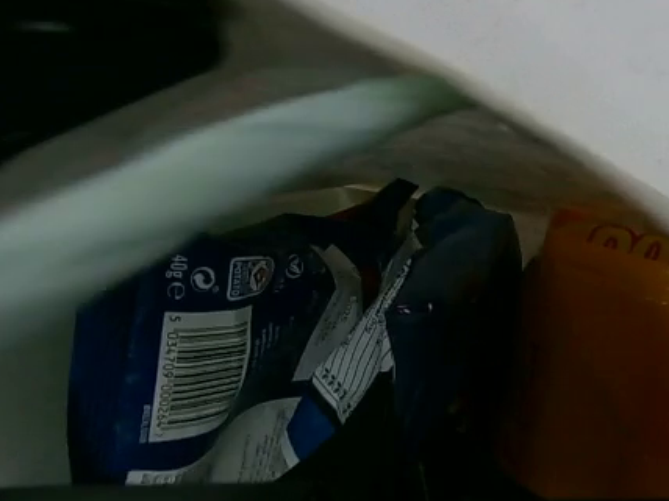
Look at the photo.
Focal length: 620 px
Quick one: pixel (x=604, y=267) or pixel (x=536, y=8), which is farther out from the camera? Pixel (x=536, y=8)
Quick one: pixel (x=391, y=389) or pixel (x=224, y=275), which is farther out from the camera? Pixel (x=224, y=275)
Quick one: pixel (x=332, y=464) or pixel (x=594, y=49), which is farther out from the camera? Pixel (x=594, y=49)
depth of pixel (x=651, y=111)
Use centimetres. Approx. 31.3 centimetres
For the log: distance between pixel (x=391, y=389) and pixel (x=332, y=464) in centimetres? Approx. 3.8 centimetres
